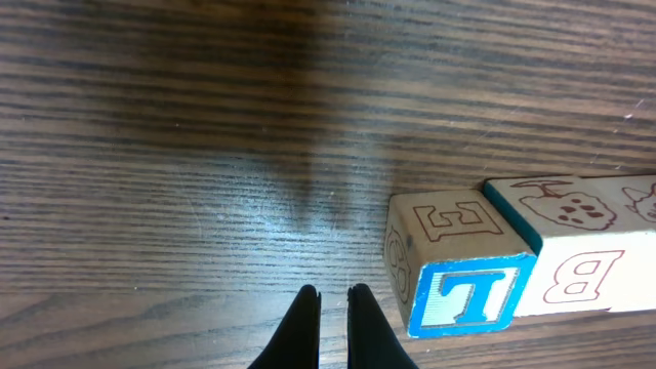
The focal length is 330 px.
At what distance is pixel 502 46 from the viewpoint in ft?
0.273

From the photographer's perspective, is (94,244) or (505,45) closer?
(505,45)

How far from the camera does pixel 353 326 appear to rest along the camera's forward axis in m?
0.075

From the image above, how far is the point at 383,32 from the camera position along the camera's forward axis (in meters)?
0.079

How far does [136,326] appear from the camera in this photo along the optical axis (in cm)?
12.5

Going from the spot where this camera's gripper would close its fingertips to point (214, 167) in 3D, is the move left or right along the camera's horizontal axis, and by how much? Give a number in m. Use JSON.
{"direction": "left", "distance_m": 0.031}

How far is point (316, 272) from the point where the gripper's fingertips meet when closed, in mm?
24

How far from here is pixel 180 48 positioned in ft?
0.253

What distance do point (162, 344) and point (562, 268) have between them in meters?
0.142

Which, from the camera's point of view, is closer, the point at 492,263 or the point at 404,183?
the point at 492,263

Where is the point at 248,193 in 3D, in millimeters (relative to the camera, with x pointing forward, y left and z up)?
(99, 24, -2)

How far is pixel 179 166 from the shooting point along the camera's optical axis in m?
0.093

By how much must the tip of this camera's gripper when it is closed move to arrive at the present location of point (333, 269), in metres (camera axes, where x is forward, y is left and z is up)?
(0.023, -0.002, 0.004)

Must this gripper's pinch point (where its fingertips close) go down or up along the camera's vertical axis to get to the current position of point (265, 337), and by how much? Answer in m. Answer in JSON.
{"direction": "down", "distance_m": 0.028}

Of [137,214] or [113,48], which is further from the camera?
[137,214]

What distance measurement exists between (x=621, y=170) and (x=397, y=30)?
3.52 inches

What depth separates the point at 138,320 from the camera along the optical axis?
0.123 m

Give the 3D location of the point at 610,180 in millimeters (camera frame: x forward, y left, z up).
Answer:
(104, -89, 1)

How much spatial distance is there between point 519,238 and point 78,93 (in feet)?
0.379

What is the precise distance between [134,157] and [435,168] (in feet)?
0.280

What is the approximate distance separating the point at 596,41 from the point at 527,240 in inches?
2.12

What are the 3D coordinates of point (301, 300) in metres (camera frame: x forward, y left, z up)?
(0.081, 0.007, -0.028)

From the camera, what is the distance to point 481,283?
0.271ft

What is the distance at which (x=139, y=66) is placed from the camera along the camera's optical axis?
7.8cm
